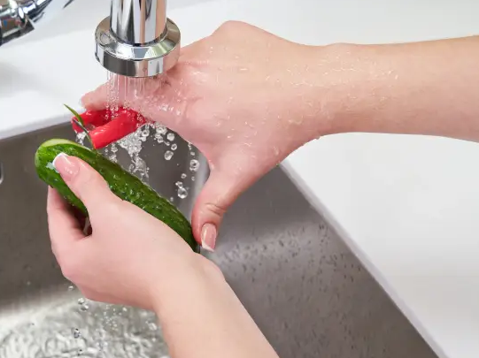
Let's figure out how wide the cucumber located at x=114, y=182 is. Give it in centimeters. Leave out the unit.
4.0

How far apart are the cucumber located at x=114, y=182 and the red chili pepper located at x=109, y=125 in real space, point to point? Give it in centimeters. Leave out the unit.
4.4

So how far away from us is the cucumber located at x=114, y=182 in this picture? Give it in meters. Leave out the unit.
0.782

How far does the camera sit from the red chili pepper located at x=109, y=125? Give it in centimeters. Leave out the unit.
79.7

